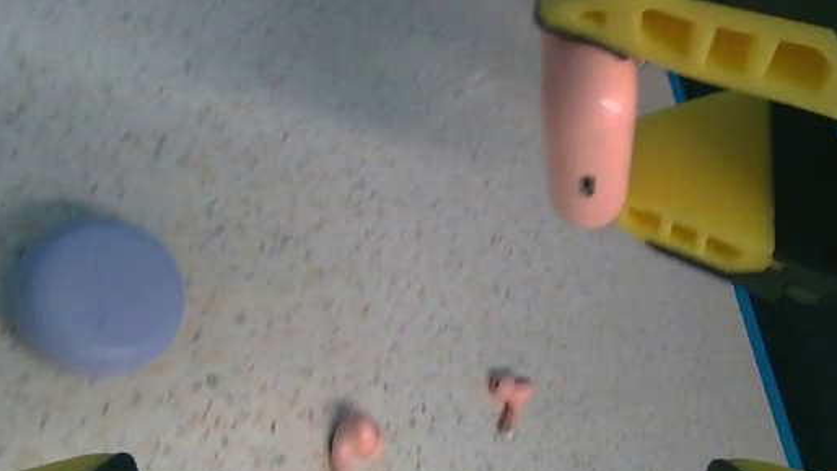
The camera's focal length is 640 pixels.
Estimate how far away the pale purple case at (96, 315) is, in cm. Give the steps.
Real span ≈ 4.9 cm
Edge pixels: (96, 215), (96, 375)
Span in pixels = 375 - 215 = 160 px
Distance = focal length × real span / span in pixels = 640 × 4.9 / 160 = 19.6 cm
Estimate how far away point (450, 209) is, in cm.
35.0
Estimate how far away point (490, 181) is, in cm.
38.6
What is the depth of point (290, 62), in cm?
29.9
